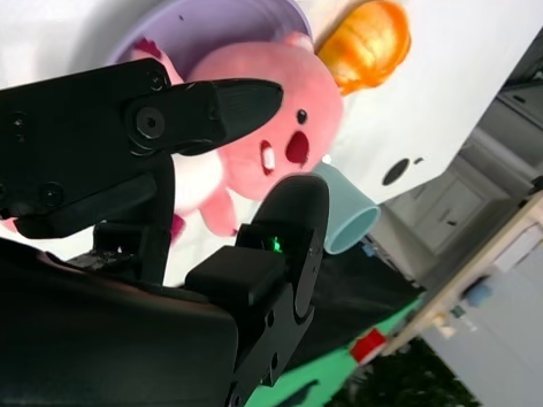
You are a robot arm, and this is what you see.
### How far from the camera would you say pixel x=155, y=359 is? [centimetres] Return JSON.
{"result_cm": 6.8}

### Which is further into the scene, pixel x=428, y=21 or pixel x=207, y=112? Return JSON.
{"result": "pixel x=428, y=21"}

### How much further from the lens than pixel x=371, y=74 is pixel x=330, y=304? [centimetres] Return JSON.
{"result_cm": 63.0}

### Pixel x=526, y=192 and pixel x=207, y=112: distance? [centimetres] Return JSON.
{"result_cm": 214.0}

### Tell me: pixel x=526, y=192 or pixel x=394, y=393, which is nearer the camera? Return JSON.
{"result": "pixel x=526, y=192"}

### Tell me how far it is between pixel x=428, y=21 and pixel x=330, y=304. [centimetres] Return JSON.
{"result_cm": 70.2}

